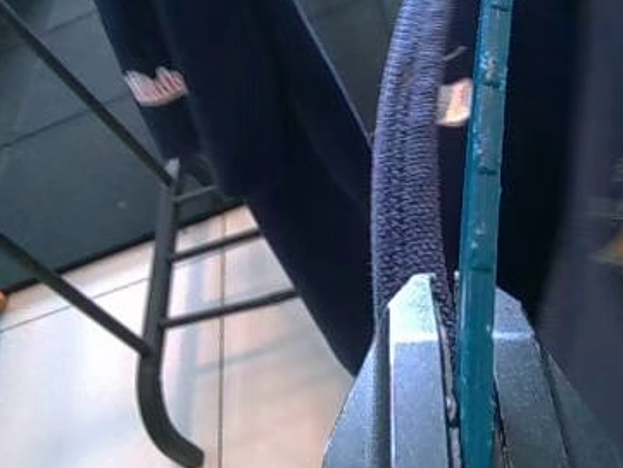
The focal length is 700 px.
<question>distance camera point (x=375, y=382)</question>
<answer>~7.8 cm.</answer>
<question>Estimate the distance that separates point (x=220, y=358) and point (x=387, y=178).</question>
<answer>~93.5 cm.</answer>
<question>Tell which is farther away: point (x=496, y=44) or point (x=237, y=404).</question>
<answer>Point (x=237, y=404).</answer>
